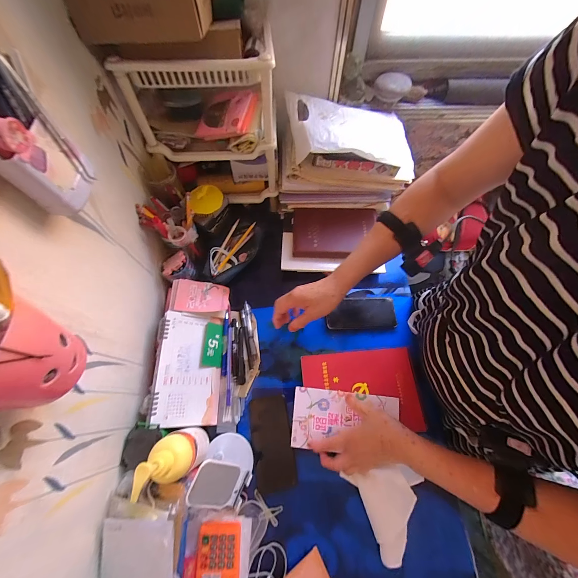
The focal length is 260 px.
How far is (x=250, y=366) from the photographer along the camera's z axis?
0.555 meters

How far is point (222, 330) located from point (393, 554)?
50.2cm

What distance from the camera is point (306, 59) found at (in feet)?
1.786

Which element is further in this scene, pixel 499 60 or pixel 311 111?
pixel 499 60

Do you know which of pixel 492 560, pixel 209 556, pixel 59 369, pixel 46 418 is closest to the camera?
pixel 59 369

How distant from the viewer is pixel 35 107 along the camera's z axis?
25.2 centimetres

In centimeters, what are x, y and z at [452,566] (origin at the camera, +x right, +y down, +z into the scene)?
(28.5, 48.5, 45.1)

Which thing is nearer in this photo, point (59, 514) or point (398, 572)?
point (59, 514)

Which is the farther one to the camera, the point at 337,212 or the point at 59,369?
the point at 337,212

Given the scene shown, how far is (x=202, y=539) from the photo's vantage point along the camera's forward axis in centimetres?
44.1

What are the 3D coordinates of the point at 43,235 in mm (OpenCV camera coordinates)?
(-285, -62, 299)

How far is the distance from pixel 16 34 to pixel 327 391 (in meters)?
0.654

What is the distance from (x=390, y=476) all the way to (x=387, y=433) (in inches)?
5.36

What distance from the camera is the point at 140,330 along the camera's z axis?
507mm

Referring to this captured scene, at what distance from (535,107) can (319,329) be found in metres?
0.472

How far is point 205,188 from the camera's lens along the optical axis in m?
0.569

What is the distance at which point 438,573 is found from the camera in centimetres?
44.6

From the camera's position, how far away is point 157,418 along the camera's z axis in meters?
0.460

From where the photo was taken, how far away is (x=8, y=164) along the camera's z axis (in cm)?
23.9

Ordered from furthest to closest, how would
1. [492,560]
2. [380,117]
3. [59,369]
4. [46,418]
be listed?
1. [492,560]
2. [380,117]
3. [46,418]
4. [59,369]

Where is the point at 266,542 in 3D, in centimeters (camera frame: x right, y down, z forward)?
(-3.9, 44.5, 45.3)

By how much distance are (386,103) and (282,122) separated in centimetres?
26.9

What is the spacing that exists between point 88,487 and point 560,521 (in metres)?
0.575
